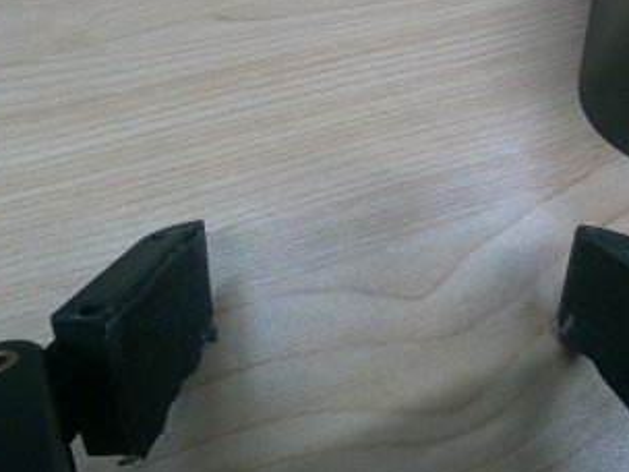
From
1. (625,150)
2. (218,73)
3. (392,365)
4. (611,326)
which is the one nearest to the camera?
(611,326)

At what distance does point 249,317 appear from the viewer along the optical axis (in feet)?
0.353

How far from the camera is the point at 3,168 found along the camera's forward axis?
5.17 inches

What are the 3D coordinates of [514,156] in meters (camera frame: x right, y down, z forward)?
(0.057, -0.023, 0.124)

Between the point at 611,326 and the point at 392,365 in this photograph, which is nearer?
the point at 611,326

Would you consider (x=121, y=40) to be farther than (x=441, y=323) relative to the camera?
Yes

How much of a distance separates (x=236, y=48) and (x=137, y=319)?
10.9cm

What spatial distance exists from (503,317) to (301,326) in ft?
0.158

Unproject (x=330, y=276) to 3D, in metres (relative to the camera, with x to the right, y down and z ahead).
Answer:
(0.004, 0.010, 0.111)

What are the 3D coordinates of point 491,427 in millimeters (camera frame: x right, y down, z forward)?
(38, 41, 93)

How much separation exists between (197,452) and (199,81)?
10.5cm

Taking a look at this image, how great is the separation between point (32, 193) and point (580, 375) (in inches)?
5.76

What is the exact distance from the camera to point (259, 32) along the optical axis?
0.152 metres

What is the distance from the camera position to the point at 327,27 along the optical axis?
0.151 meters

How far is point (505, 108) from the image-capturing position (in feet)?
0.433

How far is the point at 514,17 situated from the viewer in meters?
0.150

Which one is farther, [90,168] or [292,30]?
[292,30]

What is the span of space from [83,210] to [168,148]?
0.092ft

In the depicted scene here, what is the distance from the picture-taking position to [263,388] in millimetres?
100

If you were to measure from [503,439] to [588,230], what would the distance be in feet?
0.154

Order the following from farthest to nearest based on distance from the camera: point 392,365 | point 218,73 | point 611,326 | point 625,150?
point 218,73, point 625,150, point 392,365, point 611,326

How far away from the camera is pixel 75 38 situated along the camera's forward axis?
0.506 ft

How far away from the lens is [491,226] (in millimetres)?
115
